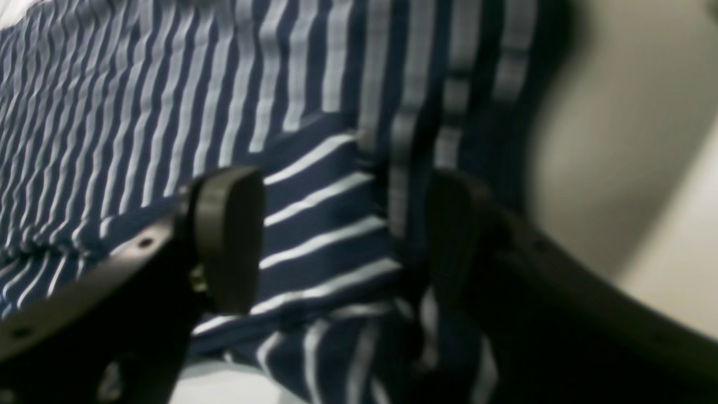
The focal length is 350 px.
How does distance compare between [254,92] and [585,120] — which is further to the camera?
[254,92]

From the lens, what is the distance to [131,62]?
0.319 m

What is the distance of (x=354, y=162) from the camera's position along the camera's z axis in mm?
198

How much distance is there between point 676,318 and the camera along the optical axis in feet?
0.458

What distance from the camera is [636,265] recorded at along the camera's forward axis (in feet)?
0.487

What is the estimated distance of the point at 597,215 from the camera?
0.158 meters

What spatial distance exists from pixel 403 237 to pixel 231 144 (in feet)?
0.474

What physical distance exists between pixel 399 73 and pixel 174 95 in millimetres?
190

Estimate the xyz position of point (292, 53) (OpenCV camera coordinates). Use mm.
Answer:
(-47, -102, 245)

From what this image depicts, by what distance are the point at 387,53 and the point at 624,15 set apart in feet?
0.377

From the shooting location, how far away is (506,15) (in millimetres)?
188

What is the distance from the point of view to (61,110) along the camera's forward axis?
13.84 inches

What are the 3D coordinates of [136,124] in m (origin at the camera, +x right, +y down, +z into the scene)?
(-0.191, -0.067, 0.294)

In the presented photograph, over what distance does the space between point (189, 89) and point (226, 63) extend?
39 mm

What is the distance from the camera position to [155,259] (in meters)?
0.070

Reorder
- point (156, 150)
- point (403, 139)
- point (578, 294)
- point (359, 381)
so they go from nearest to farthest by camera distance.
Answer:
point (578, 294) < point (359, 381) < point (403, 139) < point (156, 150)

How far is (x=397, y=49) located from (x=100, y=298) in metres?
0.198

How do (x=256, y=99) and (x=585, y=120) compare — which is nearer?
(x=585, y=120)

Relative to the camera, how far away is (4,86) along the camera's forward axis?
425 millimetres

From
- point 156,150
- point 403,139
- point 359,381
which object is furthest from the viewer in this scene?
point 156,150

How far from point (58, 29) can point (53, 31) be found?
12 mm

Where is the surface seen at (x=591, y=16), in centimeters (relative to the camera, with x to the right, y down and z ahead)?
(11.3, -9.0, 17.9)

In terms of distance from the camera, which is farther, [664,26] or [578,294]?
[664,26]
